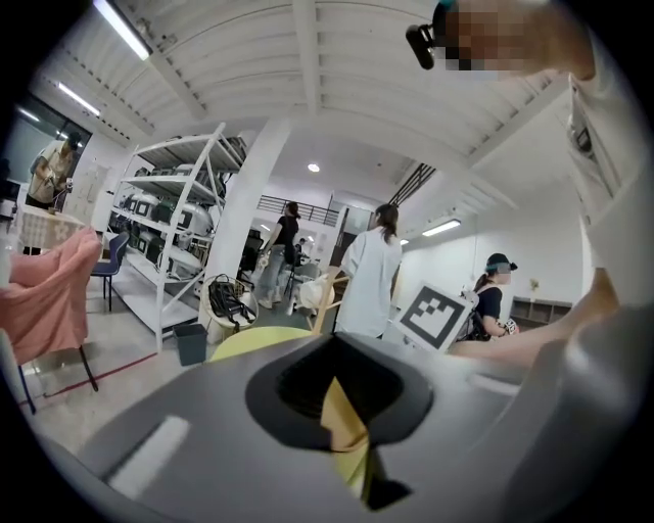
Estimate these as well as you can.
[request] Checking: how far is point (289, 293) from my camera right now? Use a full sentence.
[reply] Point (289, 293) appears at a camera distance of 282.6 centimetres.
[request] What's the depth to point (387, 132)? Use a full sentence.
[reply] The distance from the camera to point (387, 132) is 136.9 centimetres.
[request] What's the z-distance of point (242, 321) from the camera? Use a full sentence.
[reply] The range from the camera to point (242, 321) is 108.8 centimetres.
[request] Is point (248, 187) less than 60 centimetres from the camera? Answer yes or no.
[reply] no
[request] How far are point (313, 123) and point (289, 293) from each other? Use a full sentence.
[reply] Taking depth into account, point (313, 123) and point (289, 293) are 267.2 centimetres apart.
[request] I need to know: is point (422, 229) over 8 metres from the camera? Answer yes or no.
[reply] no
